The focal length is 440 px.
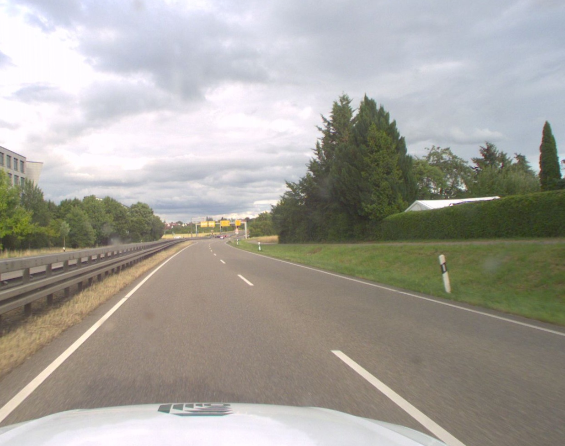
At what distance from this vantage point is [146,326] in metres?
7.29

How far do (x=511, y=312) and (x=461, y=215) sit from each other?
2049cm

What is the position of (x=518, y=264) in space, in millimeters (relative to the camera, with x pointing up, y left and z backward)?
(-1347, -7189, -16011)

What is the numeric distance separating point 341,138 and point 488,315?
4125 cm

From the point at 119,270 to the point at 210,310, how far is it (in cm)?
1052

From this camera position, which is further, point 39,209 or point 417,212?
point 39,209

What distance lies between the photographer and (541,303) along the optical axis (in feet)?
35.7

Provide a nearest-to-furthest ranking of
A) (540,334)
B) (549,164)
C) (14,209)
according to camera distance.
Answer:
1. (540,334)
2. (549,164)
3. (14,209)

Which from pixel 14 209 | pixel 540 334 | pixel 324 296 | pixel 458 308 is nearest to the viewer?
pixel 540 334

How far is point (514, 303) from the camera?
1025cm

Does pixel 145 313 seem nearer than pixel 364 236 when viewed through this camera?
Yes

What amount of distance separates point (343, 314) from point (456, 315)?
194cm

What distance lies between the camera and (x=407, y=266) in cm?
2111

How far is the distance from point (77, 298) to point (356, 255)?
2091cm

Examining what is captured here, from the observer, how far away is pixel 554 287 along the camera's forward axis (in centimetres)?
1358

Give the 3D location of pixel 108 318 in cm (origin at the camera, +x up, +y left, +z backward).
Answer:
(-178, 330, -782)

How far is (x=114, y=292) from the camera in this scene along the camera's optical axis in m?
11.2

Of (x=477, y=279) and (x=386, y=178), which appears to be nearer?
(x=477, y=279)

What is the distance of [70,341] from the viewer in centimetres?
602

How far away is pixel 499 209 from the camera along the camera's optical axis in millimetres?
25849

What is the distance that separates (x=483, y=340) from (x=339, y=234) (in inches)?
1570

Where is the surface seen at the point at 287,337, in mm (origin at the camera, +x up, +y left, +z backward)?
(-1677, -15, -6714)

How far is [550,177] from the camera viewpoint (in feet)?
124
